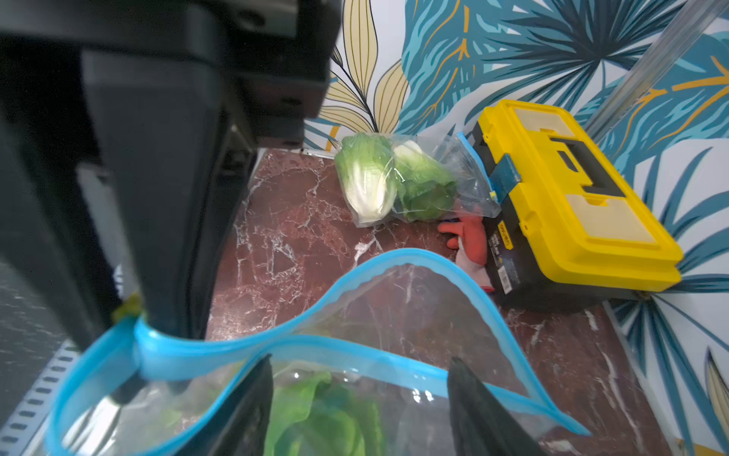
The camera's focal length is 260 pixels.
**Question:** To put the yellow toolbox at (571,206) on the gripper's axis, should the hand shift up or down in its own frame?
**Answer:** Down.

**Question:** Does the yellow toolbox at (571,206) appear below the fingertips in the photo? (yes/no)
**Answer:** No.

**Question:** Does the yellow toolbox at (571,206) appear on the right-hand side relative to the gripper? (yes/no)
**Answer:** Yes.

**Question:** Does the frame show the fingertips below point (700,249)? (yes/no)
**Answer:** Yes.

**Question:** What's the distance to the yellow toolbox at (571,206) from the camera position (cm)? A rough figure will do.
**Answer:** About 35 cm.

